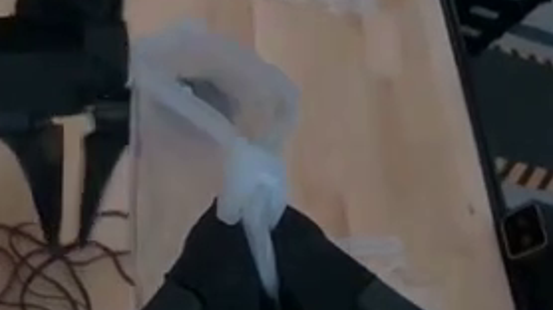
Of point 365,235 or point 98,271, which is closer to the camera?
point 98,271

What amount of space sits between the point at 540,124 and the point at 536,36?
0.430 meters

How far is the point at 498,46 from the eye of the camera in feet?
6.781

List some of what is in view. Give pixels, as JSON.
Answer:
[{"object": "clear plastic bag", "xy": [201, 116]}]

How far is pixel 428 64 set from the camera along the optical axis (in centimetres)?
73.1

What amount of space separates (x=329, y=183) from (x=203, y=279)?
0.513 metres

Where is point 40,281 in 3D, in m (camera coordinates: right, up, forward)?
(-0.164, -0.088, 0.435)

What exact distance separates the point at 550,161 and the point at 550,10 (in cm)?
74.4

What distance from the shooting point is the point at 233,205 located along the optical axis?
100 mm

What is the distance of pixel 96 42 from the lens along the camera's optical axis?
0.317m

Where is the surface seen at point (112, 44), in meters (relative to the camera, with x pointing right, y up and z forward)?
(-0.086, 0.058, 0.328)

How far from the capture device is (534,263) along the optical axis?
1.977ft

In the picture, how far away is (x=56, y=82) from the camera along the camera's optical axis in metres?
0.311

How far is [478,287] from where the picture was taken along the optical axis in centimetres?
59.9

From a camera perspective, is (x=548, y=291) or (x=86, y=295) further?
(x=548, y=291)

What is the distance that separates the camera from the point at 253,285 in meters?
0.076

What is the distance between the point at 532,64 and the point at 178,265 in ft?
7.178

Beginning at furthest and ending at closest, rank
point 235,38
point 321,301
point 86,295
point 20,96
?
1. point 235,38
2. point 86,295
3. point 20,96
4. point 321,301
